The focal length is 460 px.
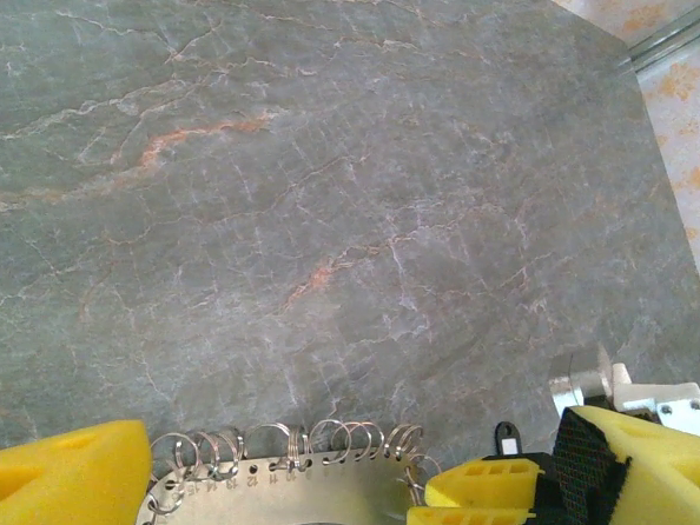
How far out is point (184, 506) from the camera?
20.4 cm

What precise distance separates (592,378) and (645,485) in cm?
13.3

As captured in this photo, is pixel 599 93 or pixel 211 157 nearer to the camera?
pixel 211 157

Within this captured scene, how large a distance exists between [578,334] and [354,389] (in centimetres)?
24.0

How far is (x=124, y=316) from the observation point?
0.211m

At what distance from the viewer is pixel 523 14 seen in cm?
51.0

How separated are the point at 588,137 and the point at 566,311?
0.751 feet

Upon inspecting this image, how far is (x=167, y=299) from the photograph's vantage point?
0.224 metres

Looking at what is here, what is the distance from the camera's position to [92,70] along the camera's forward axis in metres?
0.232

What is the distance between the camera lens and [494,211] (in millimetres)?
386

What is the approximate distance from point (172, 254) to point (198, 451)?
95 mm

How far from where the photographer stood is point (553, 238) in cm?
42.4

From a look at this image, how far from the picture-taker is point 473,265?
0.353m

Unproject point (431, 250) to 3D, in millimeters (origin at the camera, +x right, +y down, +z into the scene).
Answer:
(59, -9, 333)

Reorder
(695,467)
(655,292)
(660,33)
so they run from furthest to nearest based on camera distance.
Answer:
(660,33) > (655,292) > (695,467)

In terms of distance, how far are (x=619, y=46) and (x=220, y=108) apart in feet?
2.053

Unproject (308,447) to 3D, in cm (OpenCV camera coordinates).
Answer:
(-2.2, 9.7, 24.3)

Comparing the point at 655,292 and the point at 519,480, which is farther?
the point at 655,292

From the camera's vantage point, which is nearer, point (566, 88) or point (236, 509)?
point (236, 509)

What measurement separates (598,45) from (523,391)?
1.635 ft

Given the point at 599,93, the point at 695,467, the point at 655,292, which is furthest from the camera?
the point at 599,93

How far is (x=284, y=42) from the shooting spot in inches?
12.10

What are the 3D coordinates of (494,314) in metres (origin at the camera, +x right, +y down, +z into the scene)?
(0.109, 0.040, 0.352)
